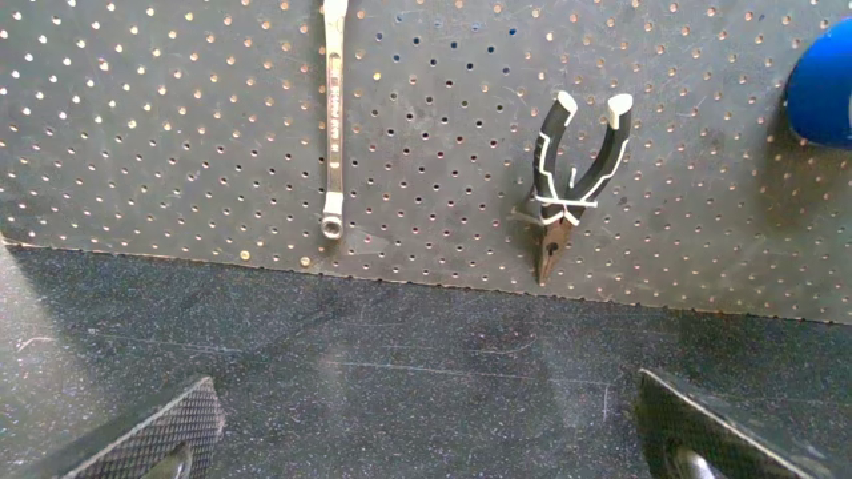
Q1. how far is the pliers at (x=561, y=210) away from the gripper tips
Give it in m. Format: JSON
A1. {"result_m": 0.248}

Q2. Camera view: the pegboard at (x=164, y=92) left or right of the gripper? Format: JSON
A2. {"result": "left"}

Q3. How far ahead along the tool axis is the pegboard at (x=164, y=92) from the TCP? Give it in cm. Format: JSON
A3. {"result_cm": 24.5}

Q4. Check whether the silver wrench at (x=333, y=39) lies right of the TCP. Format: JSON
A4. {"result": false}

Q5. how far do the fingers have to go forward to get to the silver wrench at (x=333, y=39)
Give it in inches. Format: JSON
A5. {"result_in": 9.3}

